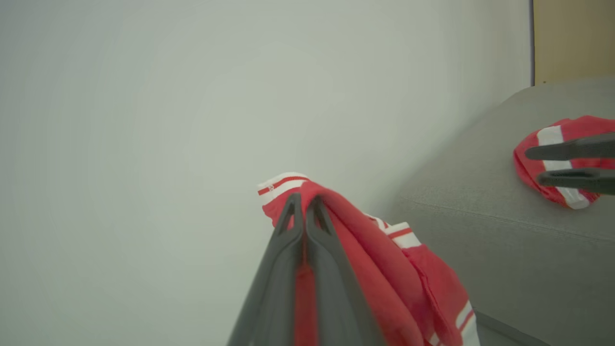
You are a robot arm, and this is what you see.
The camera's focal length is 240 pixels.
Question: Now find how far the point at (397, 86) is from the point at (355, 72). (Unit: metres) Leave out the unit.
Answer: 0.179

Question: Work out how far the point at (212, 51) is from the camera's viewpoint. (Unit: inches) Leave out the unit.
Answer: 15.3

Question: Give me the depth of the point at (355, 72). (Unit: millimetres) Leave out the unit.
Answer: 578

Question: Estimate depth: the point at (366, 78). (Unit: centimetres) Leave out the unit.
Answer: 60.4

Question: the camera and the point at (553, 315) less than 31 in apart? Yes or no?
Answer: yes

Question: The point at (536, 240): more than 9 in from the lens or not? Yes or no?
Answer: yes

